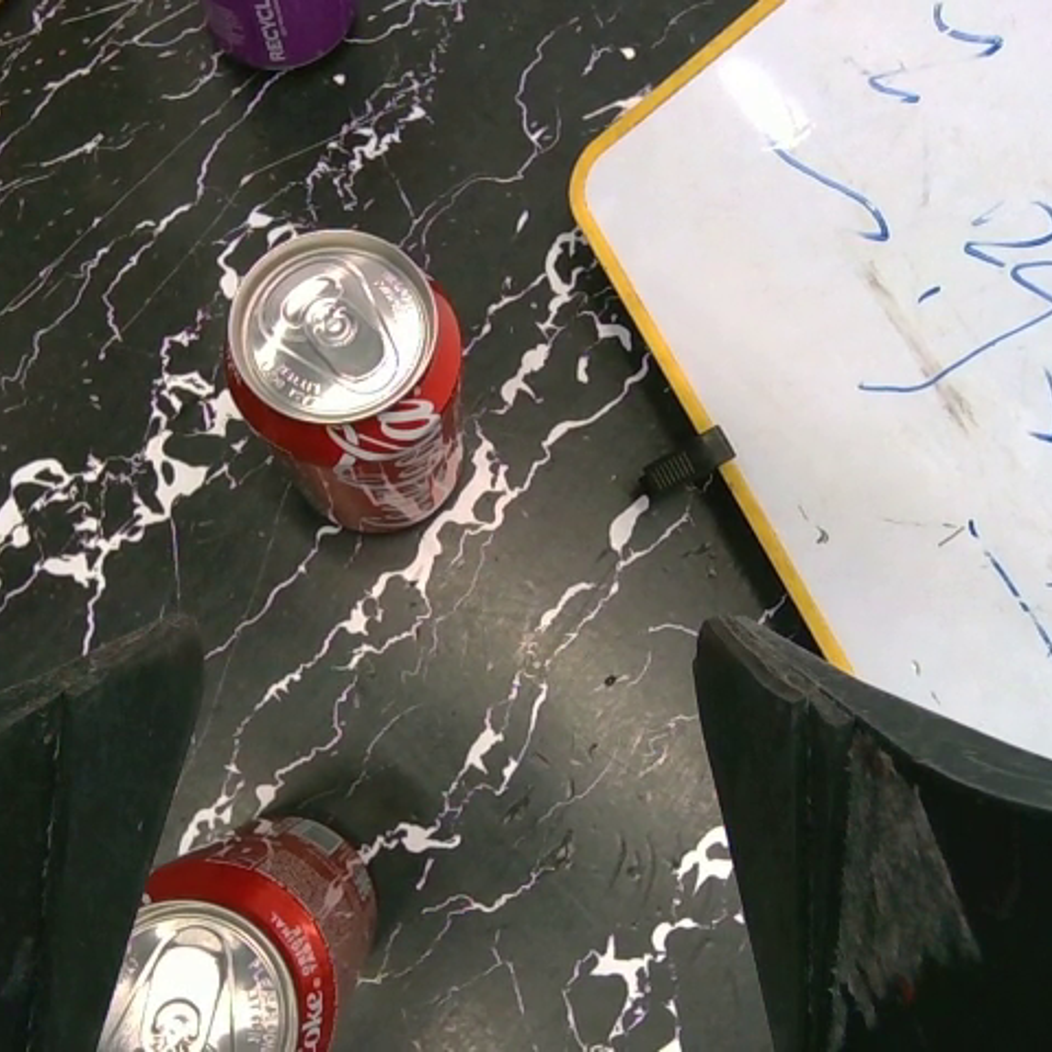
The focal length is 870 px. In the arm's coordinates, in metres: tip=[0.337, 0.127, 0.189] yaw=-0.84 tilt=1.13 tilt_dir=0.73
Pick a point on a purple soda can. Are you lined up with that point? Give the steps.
Purple soda can: pixel (259, 42)
Where the gripper would land if lowered straight down: (460, 694)
Offset right in the image ≈ -0.081 m
Offset up in the image ≈ 0.255 m
Image right, in the arm's axes = (cos(yaw), sin(yaw)) = (cos(-0.84), sin(-0.84)) = (0.667, -0.745)
Image up, in the arm's axes = (-sin(yaw), cos(yaw)) = (0.745, 0.667)
Move = offset right × image right + offset up × image up = -0.081 × (0.667, -0.745) + 0.255 × (0.745, 0.667) = (0.136, 0.230) m
New position = tip + move = (0.337, 0.127) + (0.136, 0.230) = (0.473, 0.357) m
Distance to move = √(0.136² + 0.230²) = 0.267 m
Lined up (within 0.02 m)? 0.267 ≥ 0.02, so no
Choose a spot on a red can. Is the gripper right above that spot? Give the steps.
Red can: pixel (342, 334)
Where the gripper would land if lowered straight down: (460, 694)
Offset right in the image ≈ -0.029 m
Offset up in the image ≈ 0.083 m
Image right, in the arm's axes = (cos(yaw), sin(yaw)) = (cos(-0.84), sin(-0.84)) = (0.667, -0.745)
Image up, in the arm's axes = (-sin(yaw), cos(yaw)) = (0.745, 0.667)
Move = offset right × image right + offset up × image up = -0.029 × (0.667, -0.745) + 0.083 × (0.745, 0.667) = (0.042, 0.077) m
New position = tip + move = (0.337, 0.127) + (0.042, 0.077) = (0.379, 0.204) m
Distance to move = √(0.042² + 0.077²) = 0.088 m
Lined up (within 0.02 m)? 0.088 ≥ 0.02, so no
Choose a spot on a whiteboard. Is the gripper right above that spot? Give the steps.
Whiteboard: pixel (893, 231)
Where the gripper would land if lowered straight down: (460, 694)
Offset right in the image ≈ 0.140 m
Offset up in the image ≈ 0.140 m
Image right, in the arm's axes = (cos(yaw), sin(yaw)) = (cos(-0.84), sin(-0.84)) = (0.667, -0.745)
Image up, in the arm's axes = (-sin(yaw), cos(yaw)) = (0.745, 0.667)
Move = offset right × image right + offset up × image up = 0.140 × (0.667, -0.745) + 0.140 × (0.745, 0.667) = (0.198, -0.011) m
New position = tip + move = (0.337, 0.127) + (0.198, -0.011) = (0.535, 0.116) m
Distance to move = √(0.198² + (-0.011)²) = 0.198 m
Lined up (within 0.02 m)? 0.198 ≥ 0.02, so no
